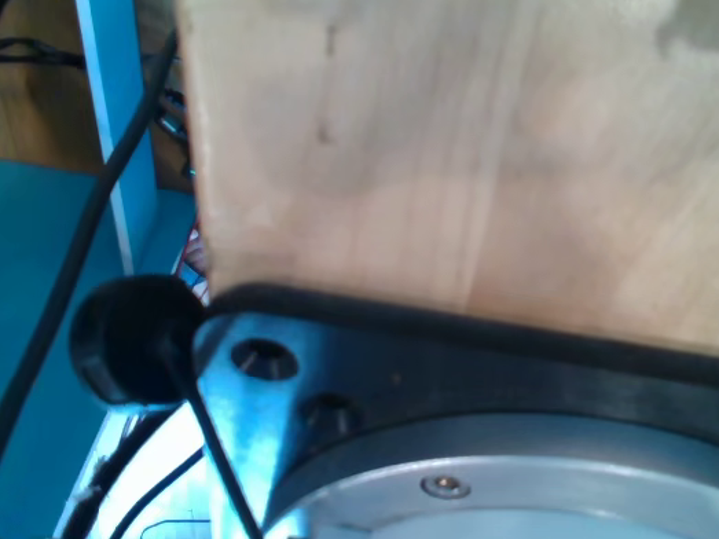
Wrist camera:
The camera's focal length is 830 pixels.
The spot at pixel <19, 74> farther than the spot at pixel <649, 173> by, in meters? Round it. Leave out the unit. 0.98
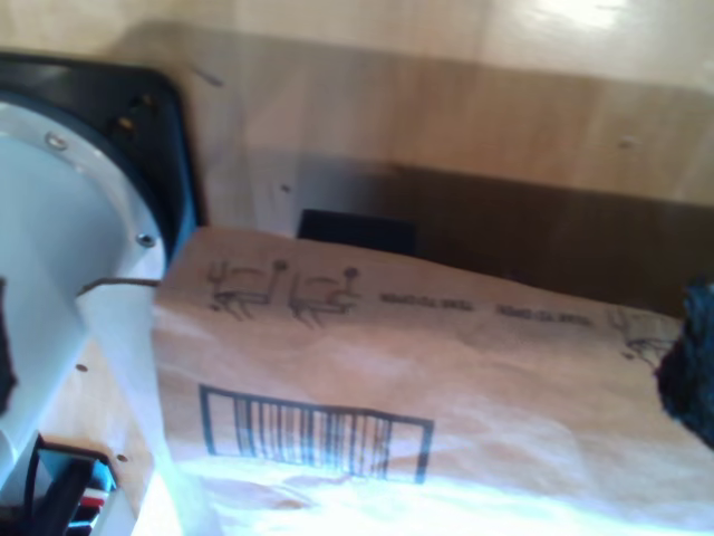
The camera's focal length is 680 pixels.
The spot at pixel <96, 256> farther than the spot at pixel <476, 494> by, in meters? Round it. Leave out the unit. 0.06
